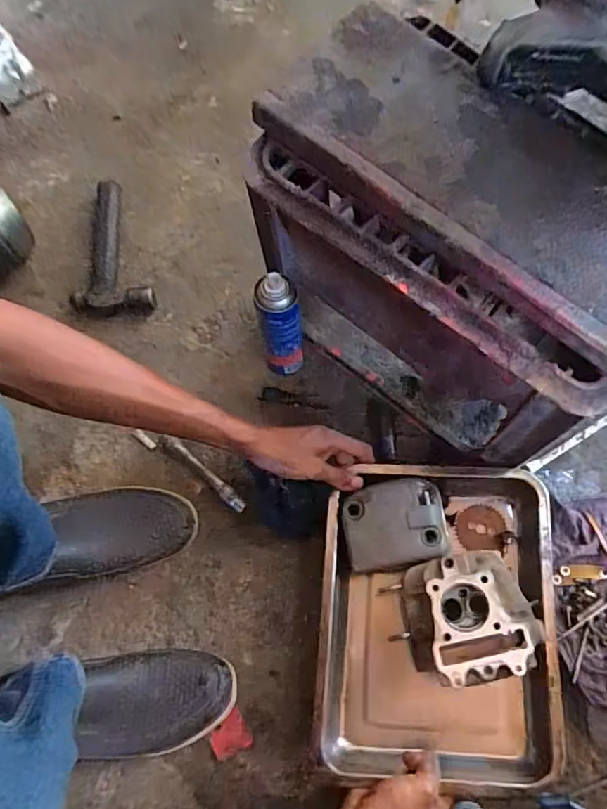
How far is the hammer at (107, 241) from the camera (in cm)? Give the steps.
Opposite edges: (100, 180), (143, 316)
True size parallel to the image plane ≈ 20.2 cm
Size in pixels = √((143 − 100)² + (316 − 180)²) = 143 px
Focal length ≈ 500 px
Distance from the camera = focal length × true size ÷ size in pixels = 500 × 20.2 ÷ 143 = 70.6 cm
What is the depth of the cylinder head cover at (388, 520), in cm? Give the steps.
Opposite edges: (342, 527), (446, 527)
True size parallel to the image plane ≈ 11.9 cm
Size in pixels = 446 − 342 = 104 px
Distance from the camera = focal length × true size ÷ size in pixels = 500 × 11.9 ÷ 104 = 57.2 cm
